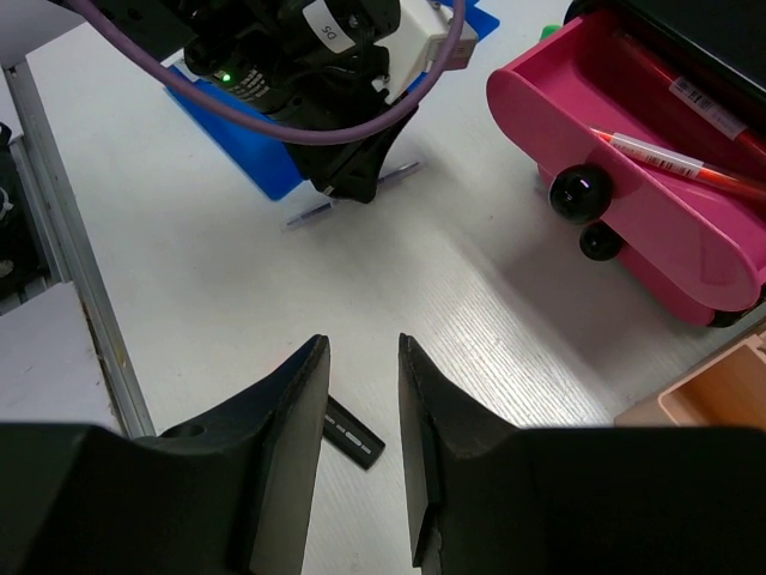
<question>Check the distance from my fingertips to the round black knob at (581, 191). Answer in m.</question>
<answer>0.151</answer>
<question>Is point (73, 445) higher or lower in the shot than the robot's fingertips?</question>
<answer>lower</answer>
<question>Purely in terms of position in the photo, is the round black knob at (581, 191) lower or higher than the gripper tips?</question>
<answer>higher</answer>
